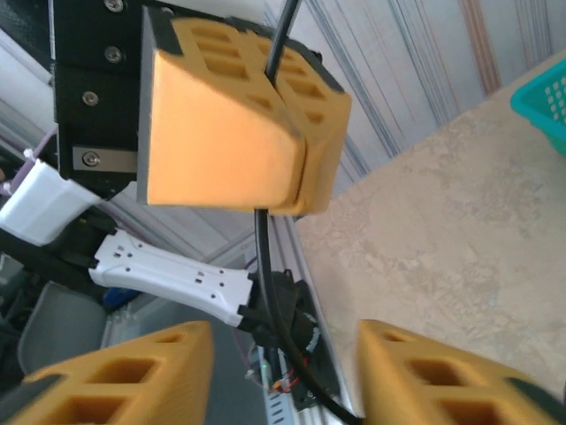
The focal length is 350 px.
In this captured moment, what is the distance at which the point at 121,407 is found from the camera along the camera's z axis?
0.060 metres

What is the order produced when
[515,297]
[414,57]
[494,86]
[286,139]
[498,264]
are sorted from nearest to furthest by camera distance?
[286,139] < [515,297] < [498,264] < [414,57] < [494,86]

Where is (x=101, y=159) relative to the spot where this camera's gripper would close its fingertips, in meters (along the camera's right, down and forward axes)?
(-0.067, -0.053, 0.035)

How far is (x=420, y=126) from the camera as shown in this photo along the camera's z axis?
0.723 m

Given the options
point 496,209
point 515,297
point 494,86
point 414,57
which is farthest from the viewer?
point 494,86

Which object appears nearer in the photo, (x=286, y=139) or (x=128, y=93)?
(x=286, y=139)

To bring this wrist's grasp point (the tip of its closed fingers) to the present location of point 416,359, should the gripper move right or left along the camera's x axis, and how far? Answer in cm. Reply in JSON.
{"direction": "right", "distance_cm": 2.7}

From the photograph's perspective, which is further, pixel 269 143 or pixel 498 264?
pixel 498 264

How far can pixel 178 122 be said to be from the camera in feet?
0.241

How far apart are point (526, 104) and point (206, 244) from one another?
65.1 centimetres

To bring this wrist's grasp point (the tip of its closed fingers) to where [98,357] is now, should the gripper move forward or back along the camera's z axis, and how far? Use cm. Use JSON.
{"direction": "back", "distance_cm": 2.3}

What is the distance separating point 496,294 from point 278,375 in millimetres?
318

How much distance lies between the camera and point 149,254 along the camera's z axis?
436mm

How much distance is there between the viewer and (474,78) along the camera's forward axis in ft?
2.230

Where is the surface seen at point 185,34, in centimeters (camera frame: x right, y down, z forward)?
(-2.4, -4.4, 8.8)

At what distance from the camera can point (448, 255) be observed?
0.490m

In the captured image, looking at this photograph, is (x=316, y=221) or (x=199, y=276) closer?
(x=199, y=276)

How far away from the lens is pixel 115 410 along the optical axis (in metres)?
0.061

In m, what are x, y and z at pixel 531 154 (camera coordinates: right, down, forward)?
(0.372, -0.083, 0.511)

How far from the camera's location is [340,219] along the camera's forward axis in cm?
65.8

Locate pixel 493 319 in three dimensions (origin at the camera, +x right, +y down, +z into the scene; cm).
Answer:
(25.2, 12.9, 41.0)

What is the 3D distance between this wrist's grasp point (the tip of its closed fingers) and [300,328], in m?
0.419

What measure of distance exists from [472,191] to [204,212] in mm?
515

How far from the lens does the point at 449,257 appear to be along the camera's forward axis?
0.488m

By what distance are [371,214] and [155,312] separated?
1.824 feet

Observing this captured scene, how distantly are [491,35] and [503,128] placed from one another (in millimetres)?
198

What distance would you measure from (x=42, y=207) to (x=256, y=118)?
328 mm
